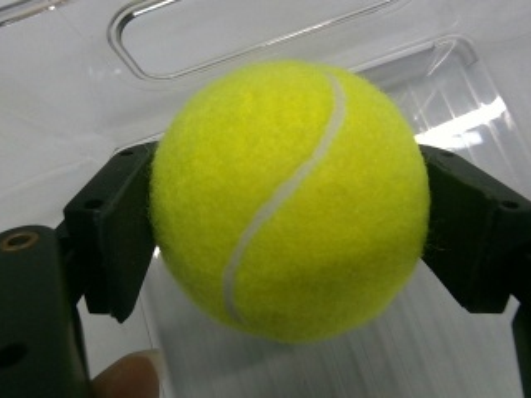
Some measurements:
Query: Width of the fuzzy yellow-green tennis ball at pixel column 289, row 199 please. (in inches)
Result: roughly 2.7 in
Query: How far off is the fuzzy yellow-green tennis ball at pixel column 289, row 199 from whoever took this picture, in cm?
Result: roughly 7.3 cm
